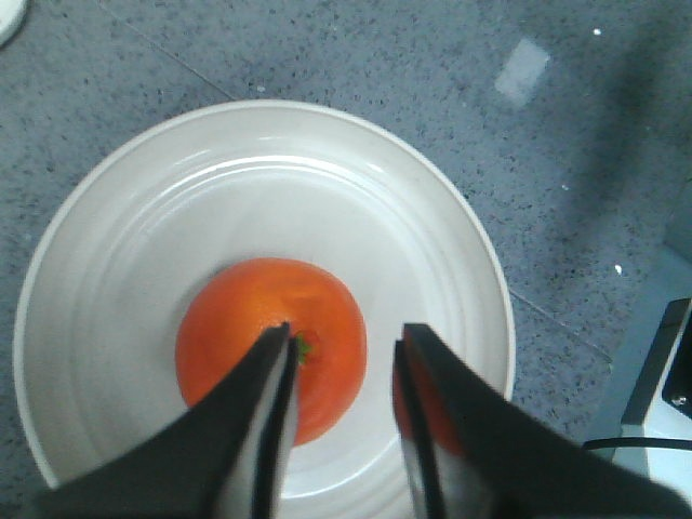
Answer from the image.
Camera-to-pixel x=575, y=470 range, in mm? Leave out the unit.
63
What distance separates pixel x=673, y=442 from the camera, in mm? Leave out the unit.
349
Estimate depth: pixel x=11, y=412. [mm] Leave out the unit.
207
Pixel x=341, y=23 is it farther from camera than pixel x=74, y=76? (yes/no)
yes
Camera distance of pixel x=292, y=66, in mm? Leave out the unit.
275
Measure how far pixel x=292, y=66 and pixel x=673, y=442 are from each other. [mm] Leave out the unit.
337
